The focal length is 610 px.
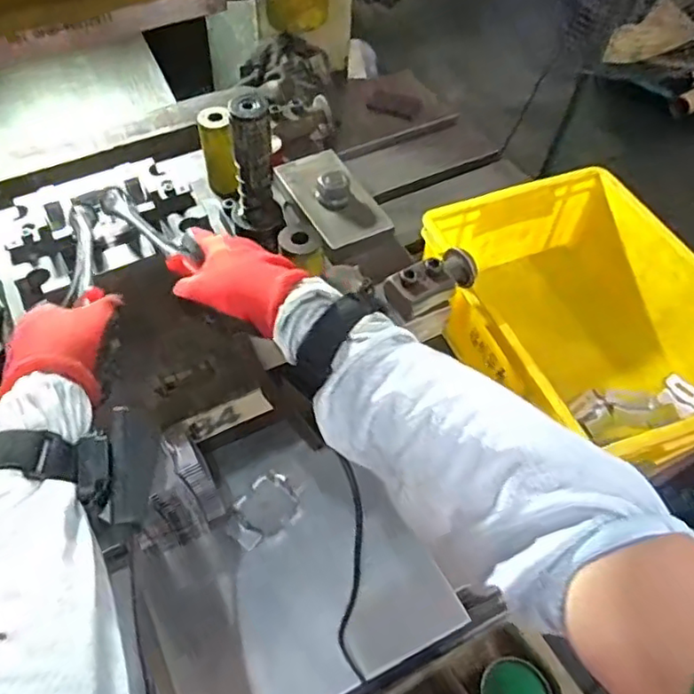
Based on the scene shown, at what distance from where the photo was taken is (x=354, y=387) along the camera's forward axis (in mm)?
379

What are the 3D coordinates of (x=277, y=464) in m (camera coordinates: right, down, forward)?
(-0.075, 0.125, 0.651)

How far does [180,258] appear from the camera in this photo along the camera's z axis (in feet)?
1.573

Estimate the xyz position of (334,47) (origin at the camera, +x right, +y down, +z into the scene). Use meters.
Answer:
(-0.023, -0.523, 1.028)

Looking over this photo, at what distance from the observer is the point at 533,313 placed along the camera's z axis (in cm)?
82.0

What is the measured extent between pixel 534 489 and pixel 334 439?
0.427 feet

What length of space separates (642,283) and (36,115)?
3.668ft

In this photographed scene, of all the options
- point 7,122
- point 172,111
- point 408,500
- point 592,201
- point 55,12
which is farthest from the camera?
point 7,122

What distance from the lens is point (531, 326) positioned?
814 millimetres

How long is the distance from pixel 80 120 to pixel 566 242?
0.954 metres

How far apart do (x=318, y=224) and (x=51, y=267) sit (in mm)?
288

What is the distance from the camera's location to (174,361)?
587 millimetres

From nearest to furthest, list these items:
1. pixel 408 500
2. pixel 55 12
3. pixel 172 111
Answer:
pixel 55 12
pixel 408 500
pixel 172 111

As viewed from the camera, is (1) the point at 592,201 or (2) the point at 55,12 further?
(1) the point at 592,201

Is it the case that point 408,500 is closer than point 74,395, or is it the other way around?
point 74,395

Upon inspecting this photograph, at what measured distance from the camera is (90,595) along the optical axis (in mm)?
282

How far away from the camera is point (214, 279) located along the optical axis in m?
0.426

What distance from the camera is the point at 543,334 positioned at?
80.9 centimetres

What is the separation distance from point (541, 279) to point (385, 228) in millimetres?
280

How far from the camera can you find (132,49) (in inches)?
48.46

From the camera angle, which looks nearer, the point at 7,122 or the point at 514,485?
the point at 514,485

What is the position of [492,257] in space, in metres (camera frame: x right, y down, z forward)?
(0.197, -0.123, 0.832)

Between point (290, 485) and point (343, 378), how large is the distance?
0.297 metres
